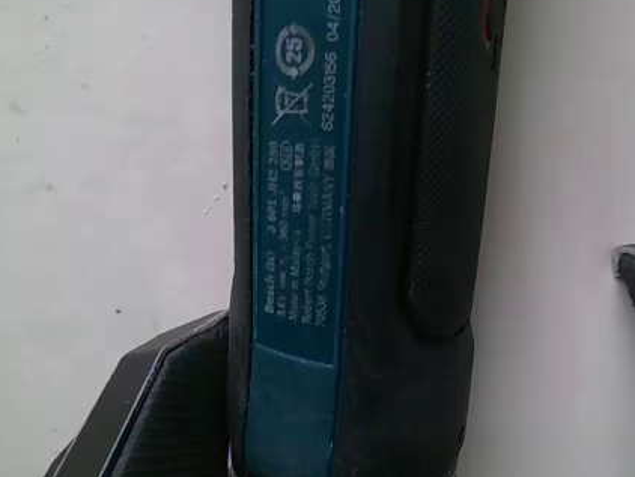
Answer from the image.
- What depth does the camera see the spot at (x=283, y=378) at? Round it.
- ~3in.
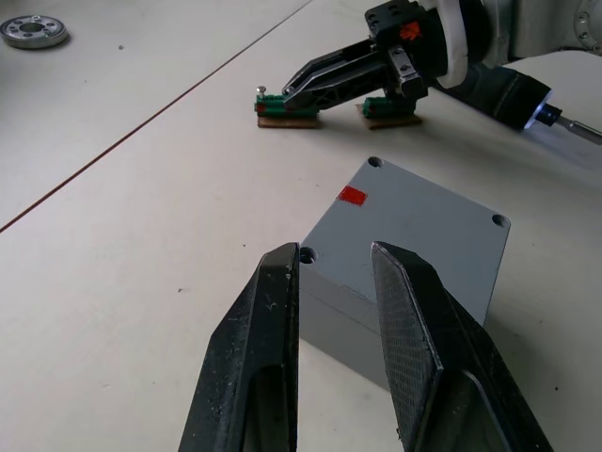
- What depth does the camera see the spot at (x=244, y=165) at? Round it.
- ~10in.
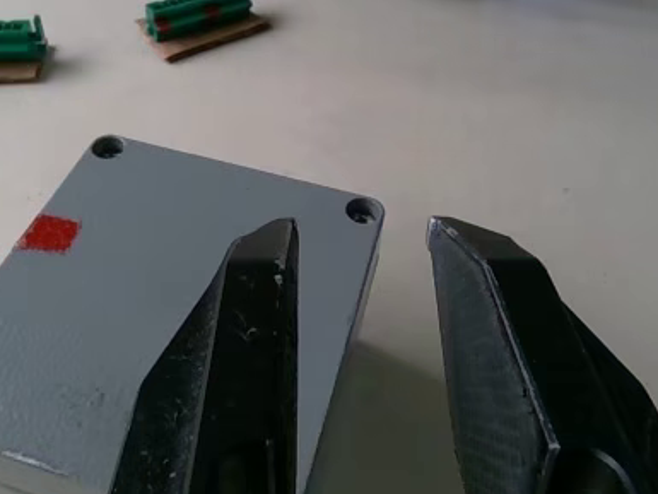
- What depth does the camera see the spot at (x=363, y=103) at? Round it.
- ~10in.
